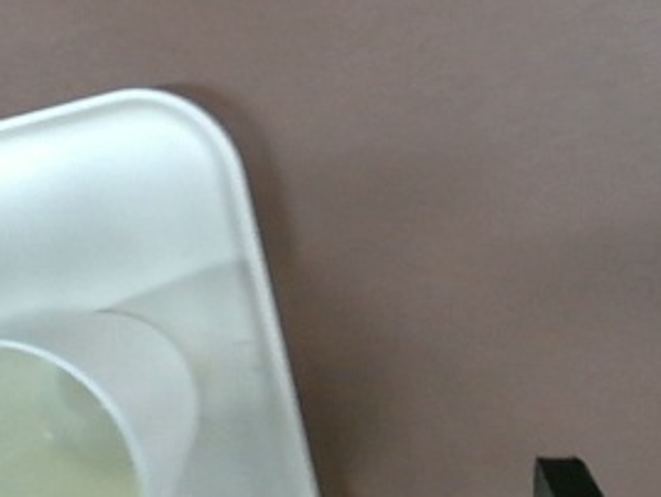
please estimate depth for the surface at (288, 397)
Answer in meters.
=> It's 0.301 meters away.
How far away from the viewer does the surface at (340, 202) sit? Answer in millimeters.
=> Roughly 296 millimeters from the viewpoint.
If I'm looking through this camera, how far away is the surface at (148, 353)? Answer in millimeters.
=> It's about 290 millimeters away.
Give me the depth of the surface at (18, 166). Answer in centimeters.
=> About 30.2 centimeters.
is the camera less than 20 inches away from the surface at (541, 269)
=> Yes.
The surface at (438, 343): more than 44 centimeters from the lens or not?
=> No.
